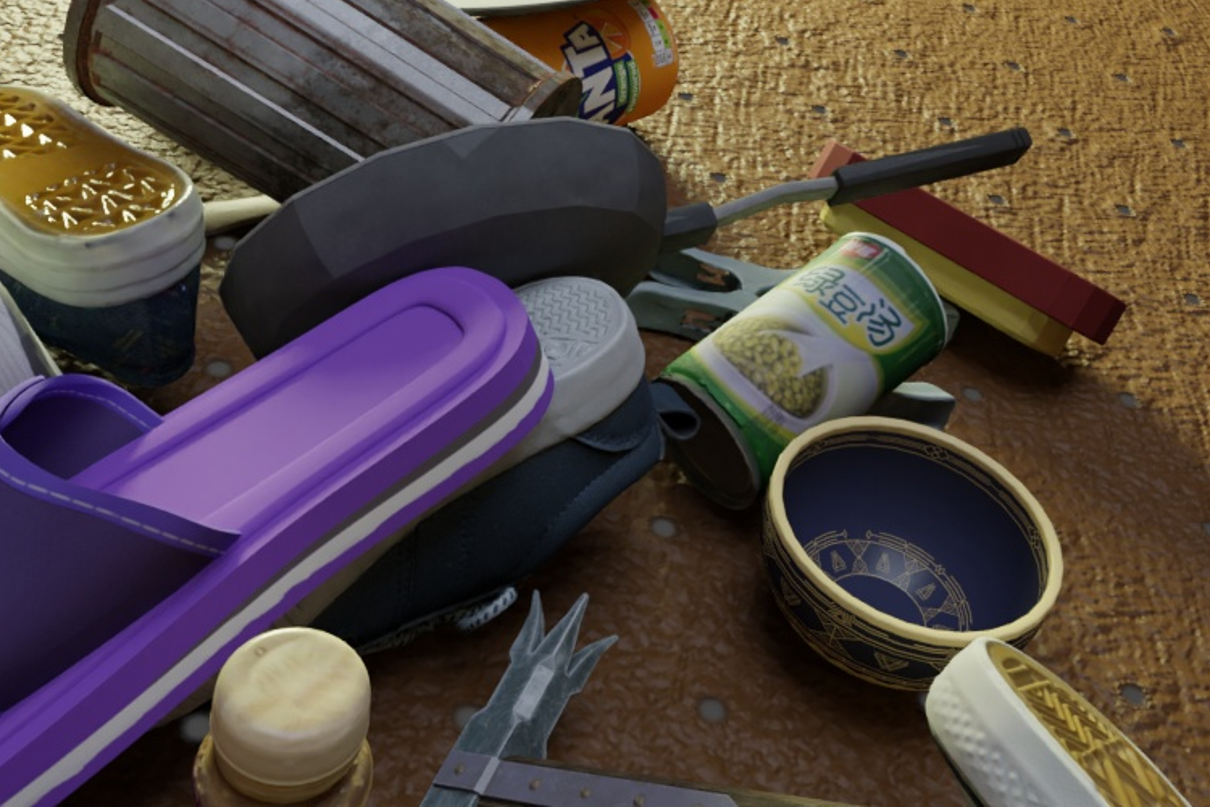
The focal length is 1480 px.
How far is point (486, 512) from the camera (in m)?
0.470
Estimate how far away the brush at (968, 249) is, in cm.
76.2
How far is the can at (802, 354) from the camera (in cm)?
62.9
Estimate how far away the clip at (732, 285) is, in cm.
69.3
